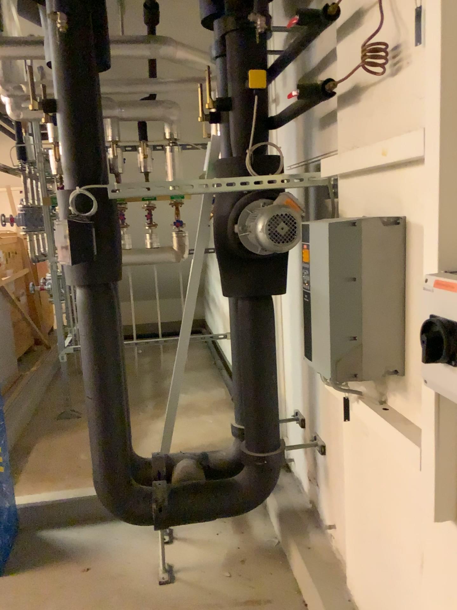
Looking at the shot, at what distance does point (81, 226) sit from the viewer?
1876mm

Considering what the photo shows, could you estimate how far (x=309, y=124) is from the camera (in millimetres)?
2016

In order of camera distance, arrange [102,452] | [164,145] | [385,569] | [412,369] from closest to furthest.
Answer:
[412,369] < [385,569] < [102,452] < [164,145]

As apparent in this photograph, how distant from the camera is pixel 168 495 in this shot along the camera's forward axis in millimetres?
2102

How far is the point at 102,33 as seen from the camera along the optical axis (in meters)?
1.82

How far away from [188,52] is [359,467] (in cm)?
254

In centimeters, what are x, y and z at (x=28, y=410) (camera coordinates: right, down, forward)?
(-151, 85, 384)

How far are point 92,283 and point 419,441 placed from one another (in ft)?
4.00

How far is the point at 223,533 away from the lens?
2.42m

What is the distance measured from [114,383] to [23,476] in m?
1.46

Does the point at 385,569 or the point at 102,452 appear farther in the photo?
the point at 102,452

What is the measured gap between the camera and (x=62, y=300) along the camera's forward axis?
385 cm

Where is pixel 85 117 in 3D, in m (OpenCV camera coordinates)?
(-0.50, -0.64, 1.79)

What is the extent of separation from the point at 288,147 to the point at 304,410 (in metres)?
1.20

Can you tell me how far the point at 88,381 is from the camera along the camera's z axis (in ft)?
6.49

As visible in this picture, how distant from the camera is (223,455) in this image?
244cm

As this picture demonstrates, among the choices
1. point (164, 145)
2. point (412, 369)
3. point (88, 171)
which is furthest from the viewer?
point (164, 145)

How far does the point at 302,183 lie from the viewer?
82.3 inches

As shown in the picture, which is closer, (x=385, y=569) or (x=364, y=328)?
(x=364, y=328)

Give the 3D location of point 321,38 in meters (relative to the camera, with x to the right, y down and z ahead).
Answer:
(0.34, -0.95, 1.84)

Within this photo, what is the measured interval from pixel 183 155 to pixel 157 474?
2217 mm

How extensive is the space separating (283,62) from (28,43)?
5.51 ft

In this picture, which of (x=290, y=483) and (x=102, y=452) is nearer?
(x=102, y=452)
